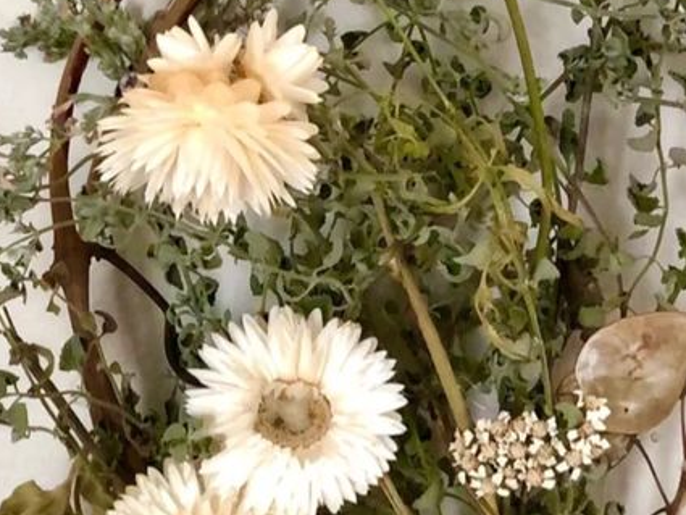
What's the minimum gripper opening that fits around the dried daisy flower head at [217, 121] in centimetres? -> 4.8 cm
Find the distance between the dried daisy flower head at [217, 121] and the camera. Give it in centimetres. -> 44.2 cm
